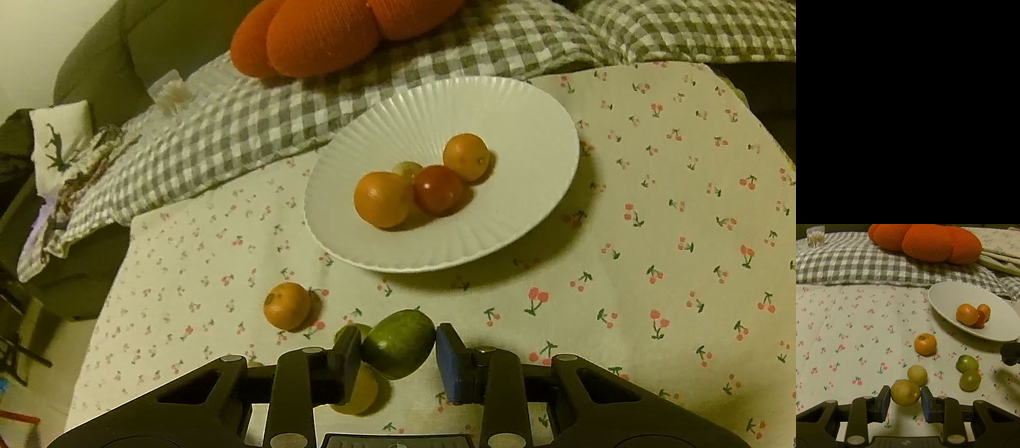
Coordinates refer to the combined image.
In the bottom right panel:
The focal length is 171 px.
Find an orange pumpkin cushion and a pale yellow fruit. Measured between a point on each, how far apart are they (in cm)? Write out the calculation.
Orange pumpkin cushion: at (926, 239), depth ~ 35.5 cm
Pale yellow fruit: at (917, 375), depth ~ 21.6 cm
Difference in the image plane ~ 30.5 cm
Depth difference = 35.5 - 21.6 = 13.9 cm
Straight-line distance = sqrt(difference in the image plane**2 + depth difference**2) = sqrt(30.5**2 + 13.9**2) = 33.5 cm
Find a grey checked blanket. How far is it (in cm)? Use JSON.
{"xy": [828, 262], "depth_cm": 37.6}
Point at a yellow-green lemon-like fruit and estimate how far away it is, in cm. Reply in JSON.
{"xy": [905, 395], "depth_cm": 14.7}
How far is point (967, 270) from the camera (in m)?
0.45
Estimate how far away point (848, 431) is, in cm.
6.7
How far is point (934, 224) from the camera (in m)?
0.40
